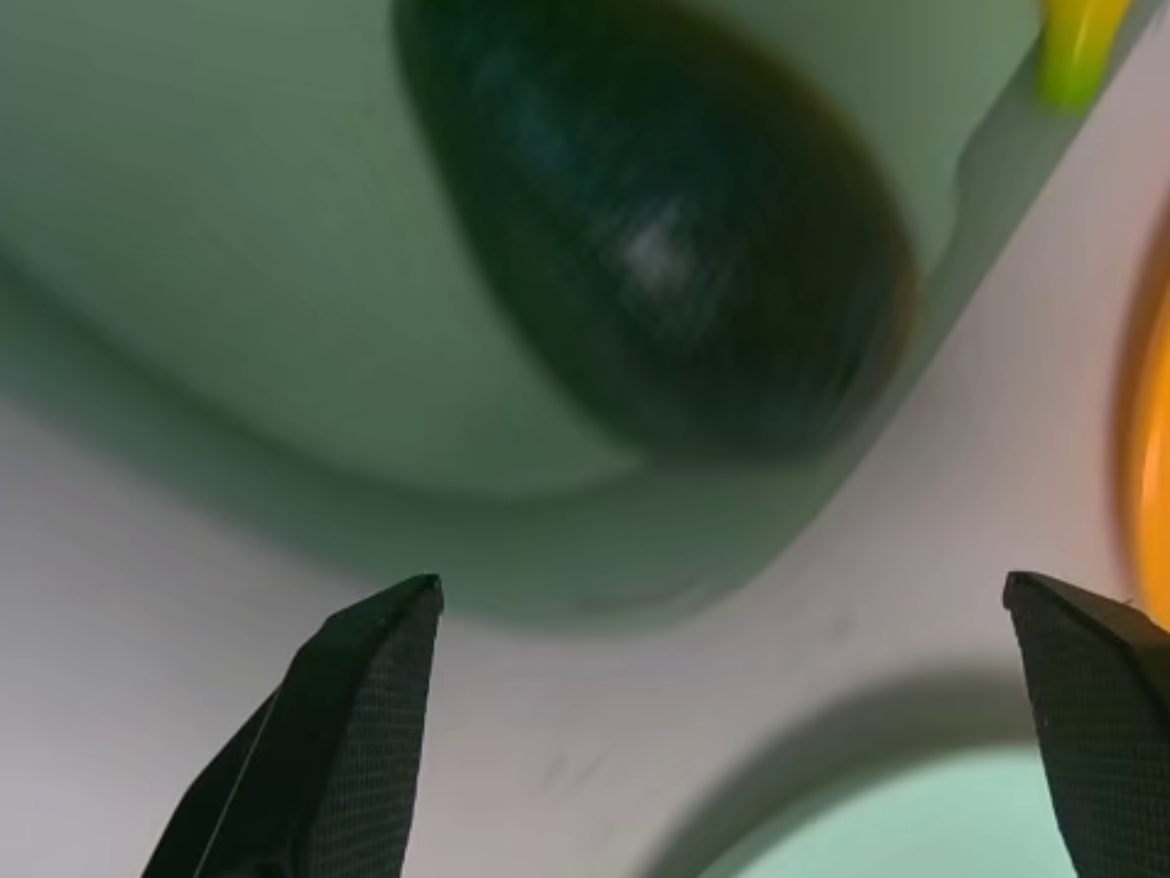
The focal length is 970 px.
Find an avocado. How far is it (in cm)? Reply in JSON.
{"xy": [661, 209], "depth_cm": 15.6}
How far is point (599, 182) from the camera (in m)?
0.156
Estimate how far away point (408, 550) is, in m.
0.182
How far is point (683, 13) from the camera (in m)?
0.165
